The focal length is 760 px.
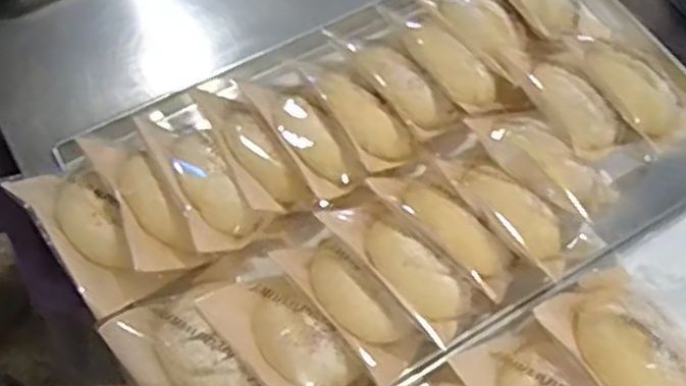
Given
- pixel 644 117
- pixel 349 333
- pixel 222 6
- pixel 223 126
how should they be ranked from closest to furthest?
1. pixel 349 333
2. pixel 223 126
3. pixel 644 117
4. pixel 222 6

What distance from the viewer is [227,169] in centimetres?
61.2

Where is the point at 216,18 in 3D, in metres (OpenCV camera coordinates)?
(-0.138, -0.188, 0.816)

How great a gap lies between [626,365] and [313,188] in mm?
275

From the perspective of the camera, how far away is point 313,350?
55.8cm

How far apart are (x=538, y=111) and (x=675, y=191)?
15.1 centimetres

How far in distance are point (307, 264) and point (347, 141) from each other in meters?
0.11

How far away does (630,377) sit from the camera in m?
0.57

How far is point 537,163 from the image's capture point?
0.63 meters

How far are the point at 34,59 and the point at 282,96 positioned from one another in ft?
0.91

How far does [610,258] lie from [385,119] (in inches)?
8.60

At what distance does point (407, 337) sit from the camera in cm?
59.8

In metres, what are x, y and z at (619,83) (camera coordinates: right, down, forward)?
(0.244, -0.097, 0.698)

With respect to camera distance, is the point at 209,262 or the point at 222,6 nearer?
the point at 209,262

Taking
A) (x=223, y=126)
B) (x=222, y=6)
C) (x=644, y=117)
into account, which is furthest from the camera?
(x=222, y=6)

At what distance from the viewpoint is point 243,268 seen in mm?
632

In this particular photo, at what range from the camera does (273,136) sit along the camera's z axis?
0.63m

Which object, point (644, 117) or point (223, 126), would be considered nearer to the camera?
point (223, 126)

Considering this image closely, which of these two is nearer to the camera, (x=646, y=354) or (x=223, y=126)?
(x=646, y=354)

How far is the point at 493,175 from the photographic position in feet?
2.13

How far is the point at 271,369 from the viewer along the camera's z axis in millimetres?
553

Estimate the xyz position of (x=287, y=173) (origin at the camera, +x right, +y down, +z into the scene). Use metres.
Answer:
(-0.047, -0.016, 0.633)

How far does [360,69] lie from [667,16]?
14.87 inches
